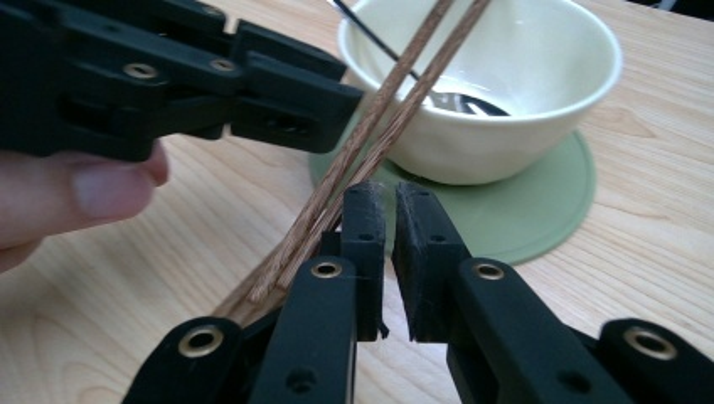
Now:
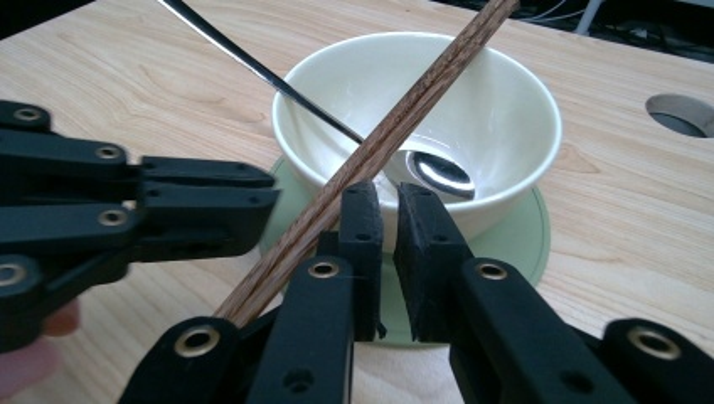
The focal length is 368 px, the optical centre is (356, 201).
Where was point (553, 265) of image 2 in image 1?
[594, 215]
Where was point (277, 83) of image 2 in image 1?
[344, 11]
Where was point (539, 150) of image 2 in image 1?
[595, 88]
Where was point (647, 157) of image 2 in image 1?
[711, 127]
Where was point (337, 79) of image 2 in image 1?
[399, 20]
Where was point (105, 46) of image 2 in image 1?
out of view
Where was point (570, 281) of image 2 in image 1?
[610, 231]
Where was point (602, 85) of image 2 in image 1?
[669, 56]
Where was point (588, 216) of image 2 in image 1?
[637, 175]
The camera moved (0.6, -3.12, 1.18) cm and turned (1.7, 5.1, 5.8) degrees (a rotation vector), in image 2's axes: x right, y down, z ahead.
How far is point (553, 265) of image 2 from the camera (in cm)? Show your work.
Match in image 1: (594, 215)
Lens distortion: small
Without the rotation = (594, 215) rotated by (-1.7, -5.1, -5.8) degrees = (551, 204)
Shift in y = 204 − 265 = -61 px
Pixels from centre = 204 − 201 = 3 px
Depth = (focal length × move down − pixels from centre × move ahead) ÷ shift = (368 × (-3.12) − 3 × 1.18) ÷ (-61) = (-1148.16 − 3.54) ÷ (-61) = -1151.7 ÷ (-61) = 18.9 cm
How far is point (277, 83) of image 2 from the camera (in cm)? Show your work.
Match in image 1: (344, 11)
Lens distortion: small
Without the rotation = (344, 11) rotated by (-1.7, -5.1, -5.8) degrees = (293, 27)
Shift in y = 27 − 83 = -56 px
Pixels from centre = 27 − 201 = -174 px
Depth = (focal length × move down − pixels from centre × move ahead) ÷ shift = (368 × (-3.12) − (-174) × 1.18) ÷ (-56) = (-1148.16 − (-205.32)) ÷ (-56) = -942.84 ÷ (-56) = 16.8 cm
